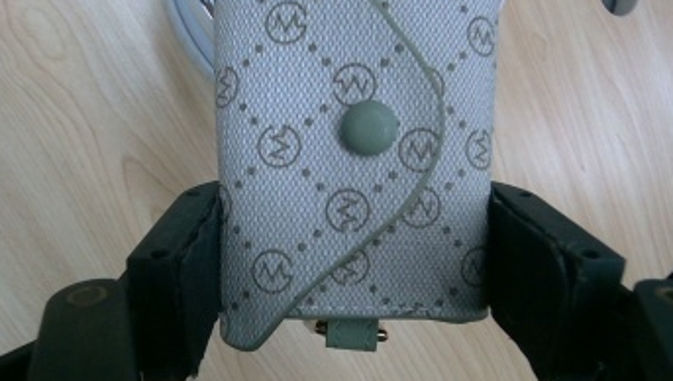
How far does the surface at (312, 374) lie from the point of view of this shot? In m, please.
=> 0.251 meters
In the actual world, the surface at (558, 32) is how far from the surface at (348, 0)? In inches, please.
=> 11.6 inches
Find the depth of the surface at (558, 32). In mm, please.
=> 315 millimeters
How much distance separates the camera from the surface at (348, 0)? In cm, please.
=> 7.9 centimeters
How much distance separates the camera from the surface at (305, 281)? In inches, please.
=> 3.4 inches
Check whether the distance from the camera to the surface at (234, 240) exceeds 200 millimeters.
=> nope
